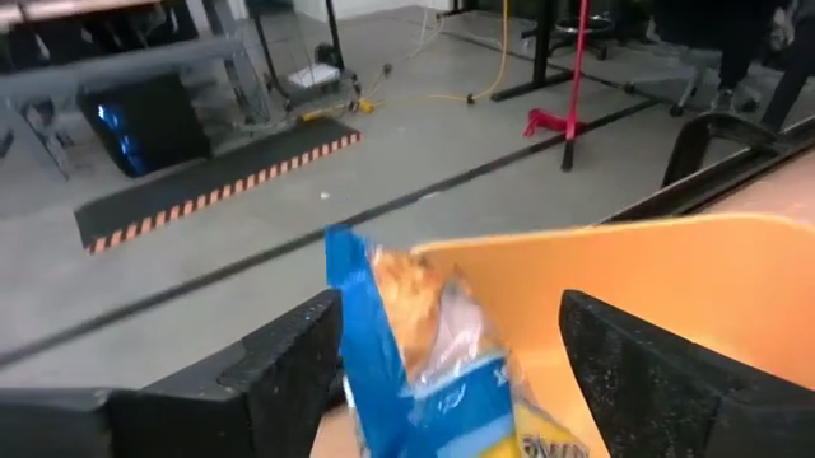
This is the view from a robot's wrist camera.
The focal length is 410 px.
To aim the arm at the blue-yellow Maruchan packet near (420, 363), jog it 7 mm to the left and 17 mm down.
